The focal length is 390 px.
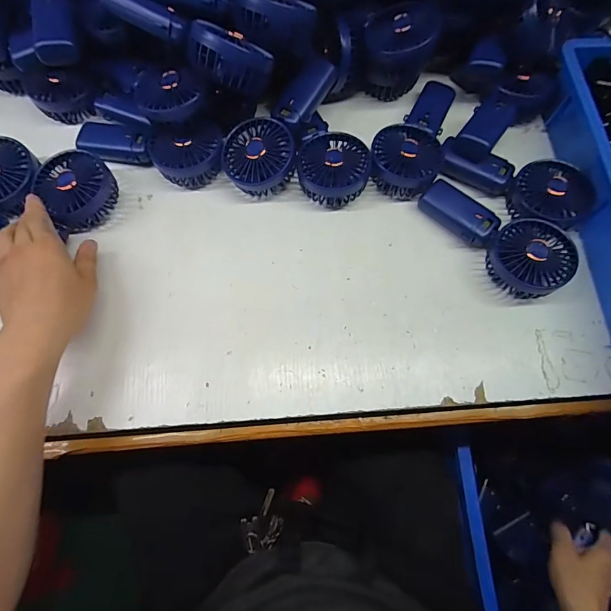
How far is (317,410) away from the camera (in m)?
0.40

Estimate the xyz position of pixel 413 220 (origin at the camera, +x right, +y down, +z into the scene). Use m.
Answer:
(0.134, -0.105, 0.481)

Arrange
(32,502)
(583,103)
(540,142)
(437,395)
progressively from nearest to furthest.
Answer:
1. (32,502)
2. (437,395)
3. (583,103)
4. (540,142)

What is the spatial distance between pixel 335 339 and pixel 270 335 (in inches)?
2.81

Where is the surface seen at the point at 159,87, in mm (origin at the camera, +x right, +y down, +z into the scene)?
(-164, -243, 437)

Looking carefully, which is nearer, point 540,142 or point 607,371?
point 607,371

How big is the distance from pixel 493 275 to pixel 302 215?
9.35 inches

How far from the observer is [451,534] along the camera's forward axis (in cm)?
57.3

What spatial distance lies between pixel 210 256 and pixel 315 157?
0.17 metres

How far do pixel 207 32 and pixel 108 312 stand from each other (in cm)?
30.6

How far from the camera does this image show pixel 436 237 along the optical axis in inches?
18.70

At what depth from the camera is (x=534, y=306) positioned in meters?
0.45

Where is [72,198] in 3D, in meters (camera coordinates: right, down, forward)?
(-0.264, -0.121, 0.438)

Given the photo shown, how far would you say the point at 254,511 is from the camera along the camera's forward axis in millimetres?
518

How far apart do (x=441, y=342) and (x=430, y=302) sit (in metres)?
0.05

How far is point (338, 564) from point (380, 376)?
23.1 cm

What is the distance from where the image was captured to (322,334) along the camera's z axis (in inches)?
16.95

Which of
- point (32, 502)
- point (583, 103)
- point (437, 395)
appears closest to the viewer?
point (32, 502)

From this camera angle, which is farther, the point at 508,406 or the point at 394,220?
the point at 394,220

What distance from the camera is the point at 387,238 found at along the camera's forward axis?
476 millimetres

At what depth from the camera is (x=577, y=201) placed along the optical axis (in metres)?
0.47

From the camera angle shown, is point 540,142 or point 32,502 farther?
point 540,142

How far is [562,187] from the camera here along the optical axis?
0.45m
